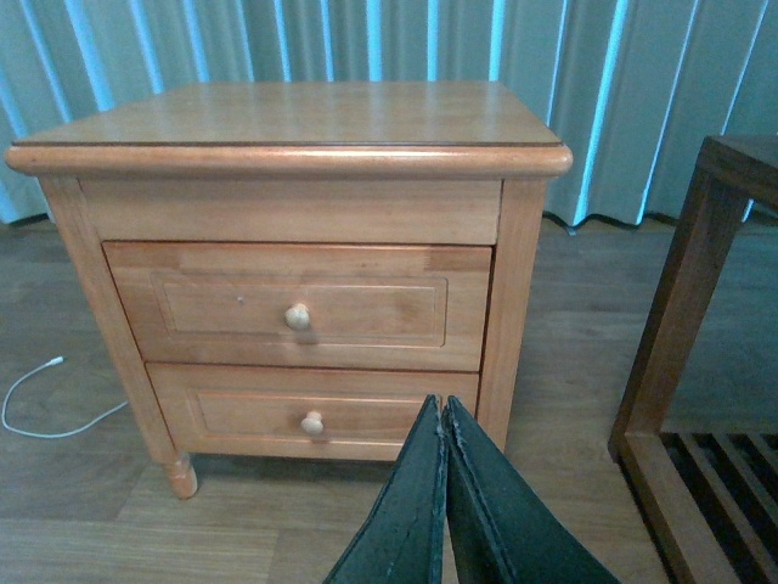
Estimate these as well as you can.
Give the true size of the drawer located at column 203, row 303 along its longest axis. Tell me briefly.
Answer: Probably 0.368 m.
